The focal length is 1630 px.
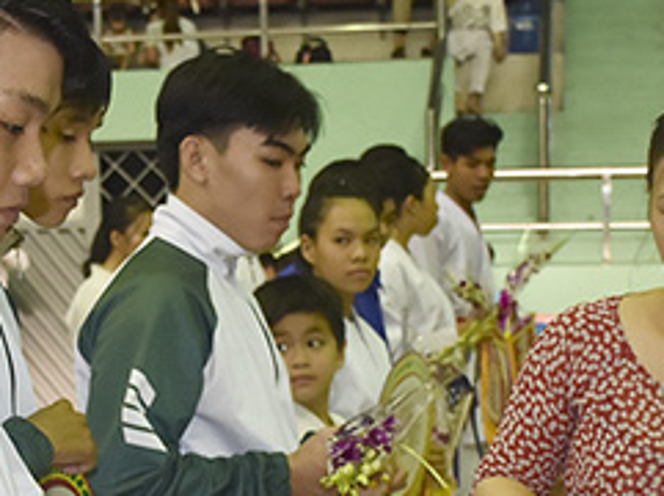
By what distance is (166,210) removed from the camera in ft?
9.76

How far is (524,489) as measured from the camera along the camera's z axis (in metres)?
2.65

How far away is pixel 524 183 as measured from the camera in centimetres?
1005

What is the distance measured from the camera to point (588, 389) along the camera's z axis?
262 centimetres

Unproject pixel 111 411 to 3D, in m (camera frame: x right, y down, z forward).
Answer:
(-0.36, 0.27, 2.68)

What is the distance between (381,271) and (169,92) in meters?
2.75

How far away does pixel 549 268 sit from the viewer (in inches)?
348

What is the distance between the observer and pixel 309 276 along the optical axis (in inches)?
164

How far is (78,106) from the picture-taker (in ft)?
8.30

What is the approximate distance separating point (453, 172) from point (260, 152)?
4179 millimetres

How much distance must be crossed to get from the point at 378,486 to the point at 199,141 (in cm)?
72

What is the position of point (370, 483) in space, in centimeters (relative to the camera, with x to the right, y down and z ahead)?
(7, 42, 290)

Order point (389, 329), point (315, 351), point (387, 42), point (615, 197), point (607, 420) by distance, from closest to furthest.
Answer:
point (607, 420) → point (315, 351) → point (389, 329) → point (615, 197) → point (387, 42)

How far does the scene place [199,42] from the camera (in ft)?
32.9

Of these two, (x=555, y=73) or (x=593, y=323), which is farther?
(x=555, y=73)

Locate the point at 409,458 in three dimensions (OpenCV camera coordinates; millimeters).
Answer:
(154, 420, 3233)

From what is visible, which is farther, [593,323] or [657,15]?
[657,15]

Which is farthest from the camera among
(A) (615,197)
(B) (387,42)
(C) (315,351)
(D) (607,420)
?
(B) (387,42)

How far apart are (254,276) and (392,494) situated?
253cm

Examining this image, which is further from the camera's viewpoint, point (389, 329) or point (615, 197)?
point (615, 197)

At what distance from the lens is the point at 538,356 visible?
2.69 m

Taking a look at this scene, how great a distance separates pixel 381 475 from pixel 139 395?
1.63 ft

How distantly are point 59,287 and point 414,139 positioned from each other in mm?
2510
